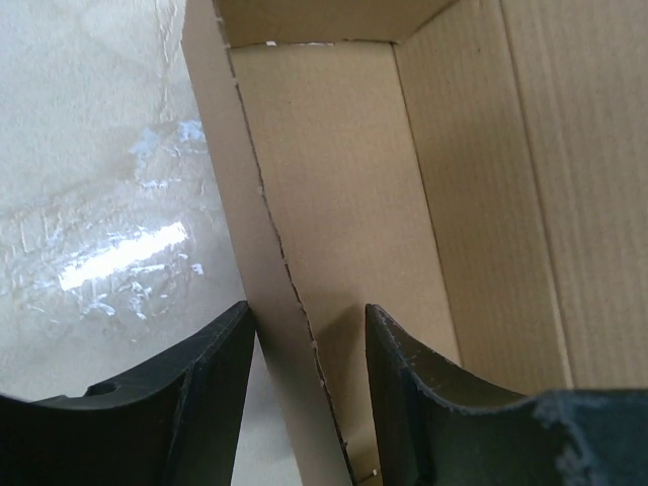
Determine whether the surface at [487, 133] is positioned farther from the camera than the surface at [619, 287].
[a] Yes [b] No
a
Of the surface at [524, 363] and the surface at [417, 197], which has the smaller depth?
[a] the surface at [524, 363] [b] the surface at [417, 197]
a
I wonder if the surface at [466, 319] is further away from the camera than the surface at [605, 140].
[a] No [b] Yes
b
